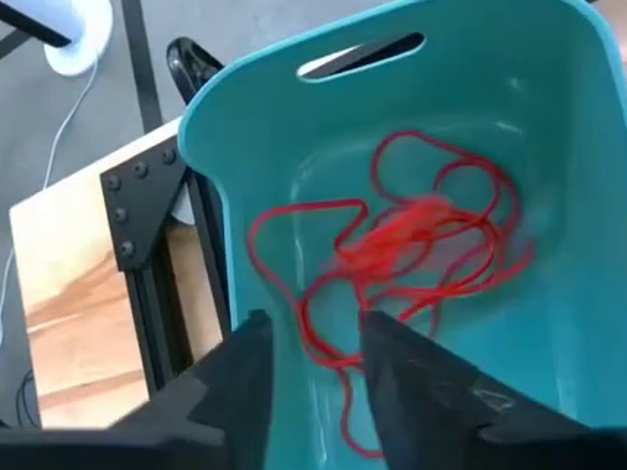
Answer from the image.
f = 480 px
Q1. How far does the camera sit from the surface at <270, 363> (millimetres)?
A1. It's roughly 93 millimetres from the lens.

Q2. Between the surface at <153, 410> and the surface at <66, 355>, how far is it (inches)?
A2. About 11.1 inches.

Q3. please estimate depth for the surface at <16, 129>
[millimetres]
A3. Approximately 1569 millimetres.

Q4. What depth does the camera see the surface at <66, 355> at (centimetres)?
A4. The depth is 29.9 centimetres.

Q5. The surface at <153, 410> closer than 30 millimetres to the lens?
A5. No

